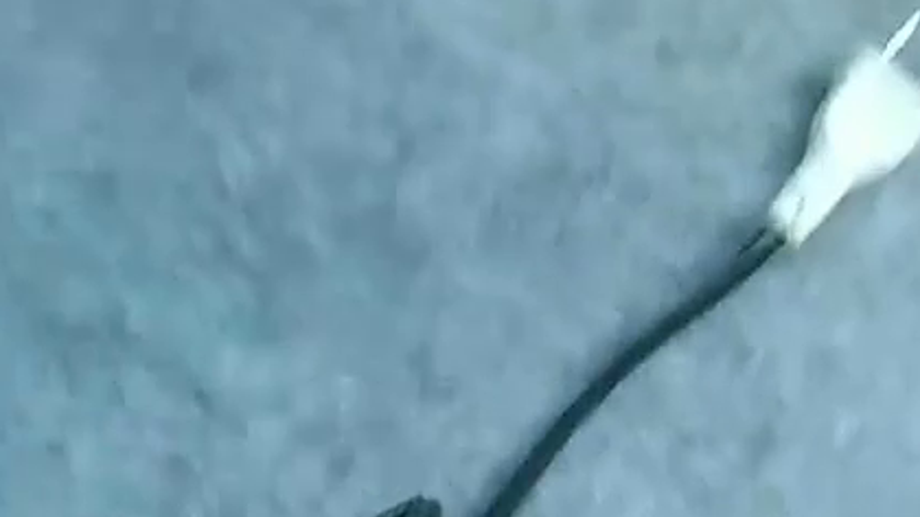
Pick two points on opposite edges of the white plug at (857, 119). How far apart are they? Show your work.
Real size ≈ 1.9 cm
Edge pixels: (830, 92), (900, 161)
Size in the image = √((900 − 830)² + (161 − 92)²) = 98 px
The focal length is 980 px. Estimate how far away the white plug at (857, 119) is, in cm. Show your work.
Distance = focal length × real size ÷ size in the image = 980 × 1.9 ÷ 98 = 19.0 cm
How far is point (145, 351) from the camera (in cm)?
17.4
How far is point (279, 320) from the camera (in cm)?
17.8
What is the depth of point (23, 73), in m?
0.177
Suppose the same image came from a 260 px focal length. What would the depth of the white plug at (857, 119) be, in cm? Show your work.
Distance = focal length × real size ÷ size in the image = 260 × 1.9 ÷ 98 = 5.0 cm
